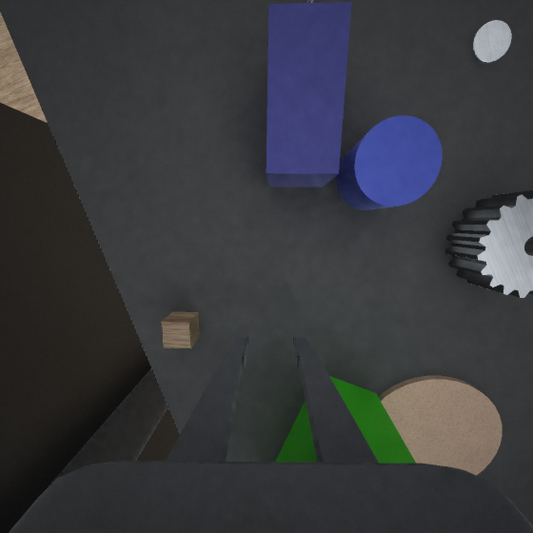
> Is the coin near (491, 42) further left than the gripper is? (yes/no)
no
> What's the spacing between the jaw tips and the spot at pixel (438, 29) (cm)?
20.0
> State the lateral offset of the coaster near (444, 422) with respect to the gripper tips. Answer in cm. Positive means right.
12.8
> how do i move the hand so it points straight at the block near (305, 91), left/right and up/down
Answer in cm. Use signs: + is right and down.
[1.5, -12.8]
> how far in front of the tool tip is the coaster near (444, 422), along the approach
Answer in cm.
1.2
> how should u move the fingers to reach the cube near (180, 329) (side, height, depth)
Answer in cm. Count right and down and forward as positive.
[-5.8, -0.5, 0.5]
